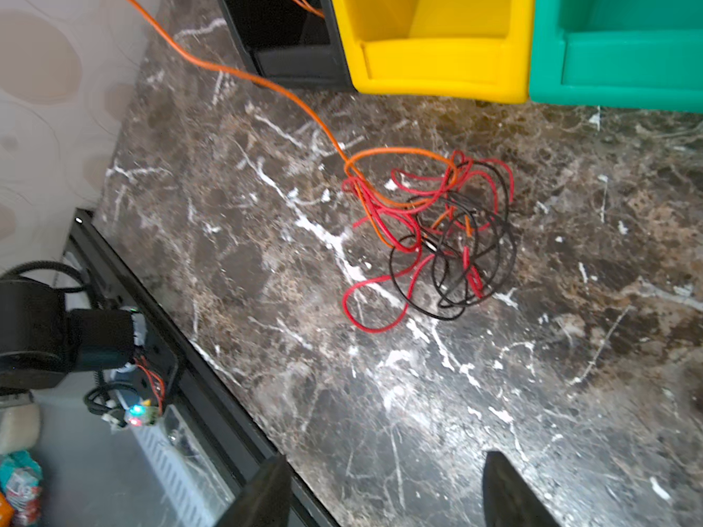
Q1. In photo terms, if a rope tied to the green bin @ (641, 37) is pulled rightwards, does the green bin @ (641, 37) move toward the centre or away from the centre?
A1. away from the centre

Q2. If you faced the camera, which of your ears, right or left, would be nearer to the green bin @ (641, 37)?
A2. left

